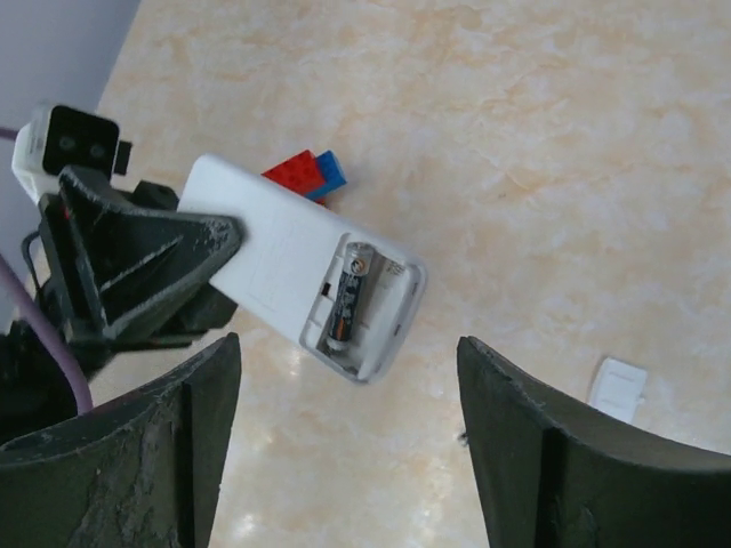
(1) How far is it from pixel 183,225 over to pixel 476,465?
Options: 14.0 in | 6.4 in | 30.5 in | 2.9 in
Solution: 6.4 in
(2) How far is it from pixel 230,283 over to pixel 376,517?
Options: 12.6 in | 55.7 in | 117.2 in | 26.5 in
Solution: 12.6 in
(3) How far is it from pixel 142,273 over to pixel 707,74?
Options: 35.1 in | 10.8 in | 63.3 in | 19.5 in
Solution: 19.5 in
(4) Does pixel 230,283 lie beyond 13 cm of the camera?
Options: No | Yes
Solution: Yes
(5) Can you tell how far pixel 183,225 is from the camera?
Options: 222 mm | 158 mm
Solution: 222 mm
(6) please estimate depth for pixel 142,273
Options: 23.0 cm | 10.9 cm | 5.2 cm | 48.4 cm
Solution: 23.0 cm
